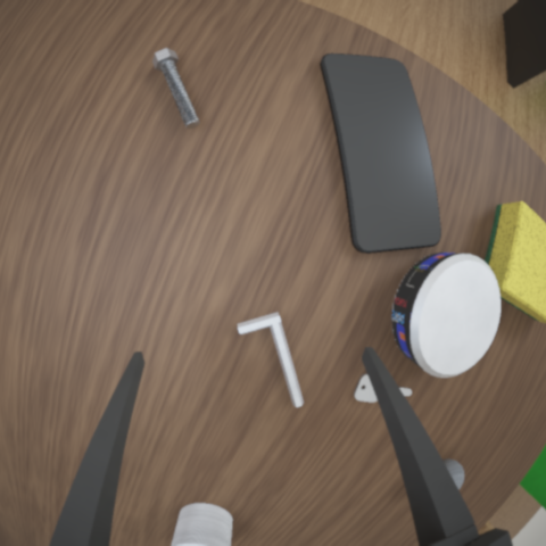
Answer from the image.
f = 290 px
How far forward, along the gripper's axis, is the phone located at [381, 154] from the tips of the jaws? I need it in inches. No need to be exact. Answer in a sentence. The remaining forward travel before the fingers are even with the phone located at [381, 154] is 4 in.
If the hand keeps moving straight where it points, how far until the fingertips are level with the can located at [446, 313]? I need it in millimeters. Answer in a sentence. Measured along the approach axis, the fingertips are short of the can located at [446, 313] by 21 mm.
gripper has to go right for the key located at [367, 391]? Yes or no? yes
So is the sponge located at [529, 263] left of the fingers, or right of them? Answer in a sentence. To reach the sponge located at [529, 263], the hand has to go right.
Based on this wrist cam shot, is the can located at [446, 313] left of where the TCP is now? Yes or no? no
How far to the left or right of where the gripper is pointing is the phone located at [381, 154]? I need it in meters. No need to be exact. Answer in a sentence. Centering the tool tip on the phone located at [381, 154] calls for a sideways translation of 0.09 m right.
